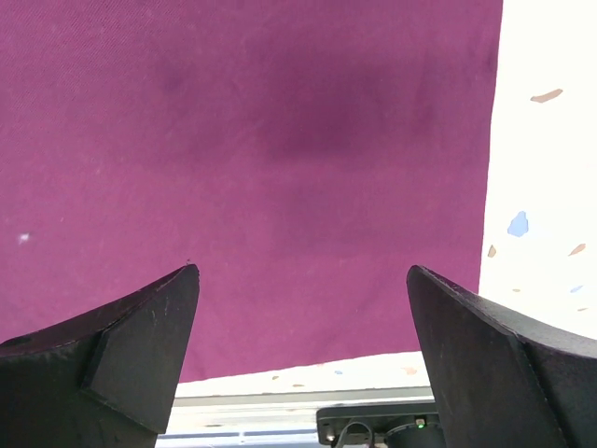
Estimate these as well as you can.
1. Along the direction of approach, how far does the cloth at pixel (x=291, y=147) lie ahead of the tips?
6.2 centimeters
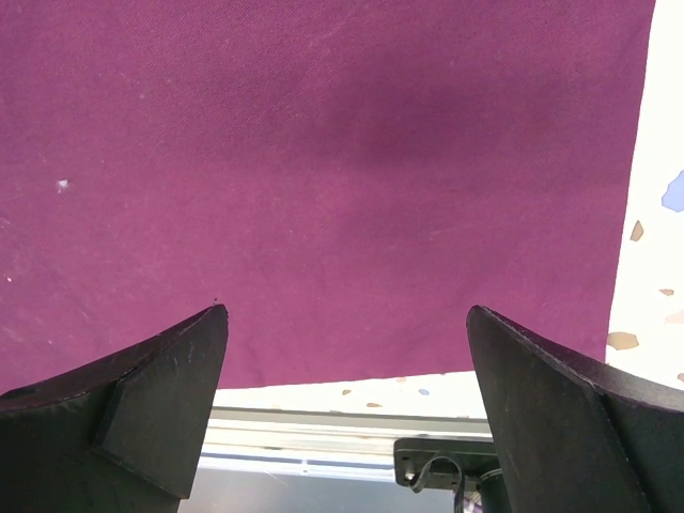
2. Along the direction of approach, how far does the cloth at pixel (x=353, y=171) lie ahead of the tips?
7.0 centimeters
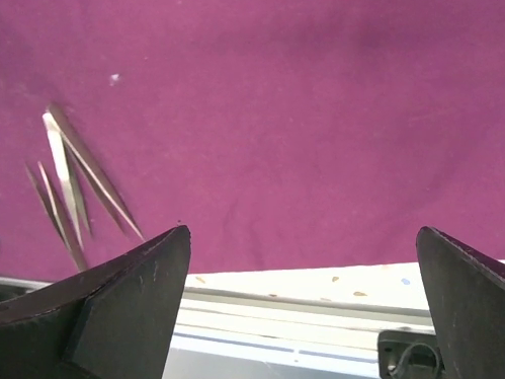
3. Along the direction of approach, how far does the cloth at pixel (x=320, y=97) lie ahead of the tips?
10.3 centimeters
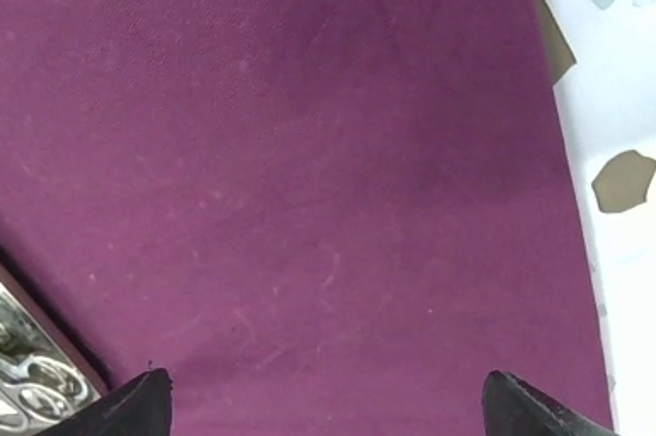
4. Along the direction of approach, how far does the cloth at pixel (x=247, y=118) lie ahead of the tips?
6.6 centimeters
